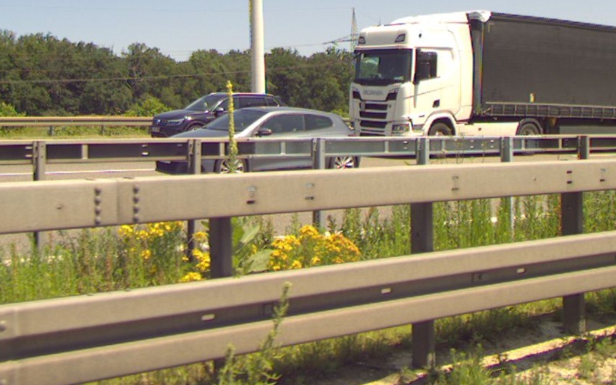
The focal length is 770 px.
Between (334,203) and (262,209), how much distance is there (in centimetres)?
40

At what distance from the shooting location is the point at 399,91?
75.6 ft

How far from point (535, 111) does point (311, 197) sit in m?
22.9

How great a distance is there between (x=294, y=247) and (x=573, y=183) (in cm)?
211

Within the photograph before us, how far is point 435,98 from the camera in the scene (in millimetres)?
22154

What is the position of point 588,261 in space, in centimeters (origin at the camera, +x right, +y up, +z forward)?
(162, -37, 486)

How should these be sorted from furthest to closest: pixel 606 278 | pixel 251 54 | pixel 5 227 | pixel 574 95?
pixel 251 54
pixel 574 95
pixel 606 278
pixel 5 227

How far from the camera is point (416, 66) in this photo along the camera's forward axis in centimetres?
2413

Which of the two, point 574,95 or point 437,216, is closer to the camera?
point 437,216

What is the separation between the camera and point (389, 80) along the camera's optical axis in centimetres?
2326

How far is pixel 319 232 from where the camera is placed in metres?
6.12

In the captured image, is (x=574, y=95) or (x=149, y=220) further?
(x=574, y=95)

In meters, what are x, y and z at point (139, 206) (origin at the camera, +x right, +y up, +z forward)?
(-0.72, -0.06, 3.24)

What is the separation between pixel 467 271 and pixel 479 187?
1.77 ft

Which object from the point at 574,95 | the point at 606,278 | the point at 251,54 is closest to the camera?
the point at 606,278

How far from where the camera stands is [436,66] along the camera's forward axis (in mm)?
22049

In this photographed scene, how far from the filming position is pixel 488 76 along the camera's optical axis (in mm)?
23219

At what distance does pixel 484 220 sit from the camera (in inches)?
274

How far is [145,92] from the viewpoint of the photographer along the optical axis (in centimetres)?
3621

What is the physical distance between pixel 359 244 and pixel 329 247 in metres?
0.36

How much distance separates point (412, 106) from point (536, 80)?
4.45 meters

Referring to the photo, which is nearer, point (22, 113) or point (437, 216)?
point (437, 216)

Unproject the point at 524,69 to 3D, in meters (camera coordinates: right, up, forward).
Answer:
(6.56, 3.67, 24.41)
